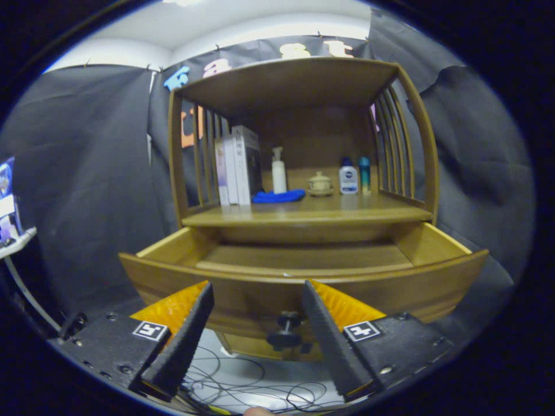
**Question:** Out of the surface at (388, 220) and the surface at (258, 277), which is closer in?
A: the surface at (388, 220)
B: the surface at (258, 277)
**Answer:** B

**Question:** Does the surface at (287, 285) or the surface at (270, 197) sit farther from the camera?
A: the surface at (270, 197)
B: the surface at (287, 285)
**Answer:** A

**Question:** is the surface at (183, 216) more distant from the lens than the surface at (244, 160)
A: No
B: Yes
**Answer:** A

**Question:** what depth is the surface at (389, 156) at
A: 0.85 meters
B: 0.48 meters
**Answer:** B

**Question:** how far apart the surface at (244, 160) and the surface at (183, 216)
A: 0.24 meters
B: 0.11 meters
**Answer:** A

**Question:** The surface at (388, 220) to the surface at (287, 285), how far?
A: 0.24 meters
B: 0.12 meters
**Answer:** A

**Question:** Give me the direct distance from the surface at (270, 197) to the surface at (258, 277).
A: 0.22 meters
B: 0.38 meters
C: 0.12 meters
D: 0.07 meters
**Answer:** B

